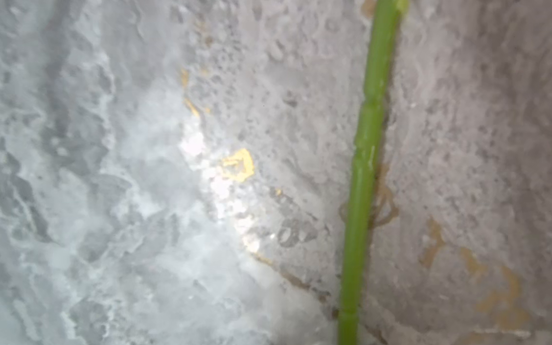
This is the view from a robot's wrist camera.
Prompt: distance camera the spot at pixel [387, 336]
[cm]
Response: About 8.5 cm.

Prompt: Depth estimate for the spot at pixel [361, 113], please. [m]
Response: About 0.074 m.

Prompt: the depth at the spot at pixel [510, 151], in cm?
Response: About 6.8 cm.

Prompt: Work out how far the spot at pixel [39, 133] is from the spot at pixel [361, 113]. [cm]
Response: About 8.0 cm.

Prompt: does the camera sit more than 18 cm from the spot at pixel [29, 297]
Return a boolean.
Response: False

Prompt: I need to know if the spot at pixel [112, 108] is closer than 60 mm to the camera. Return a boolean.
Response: False

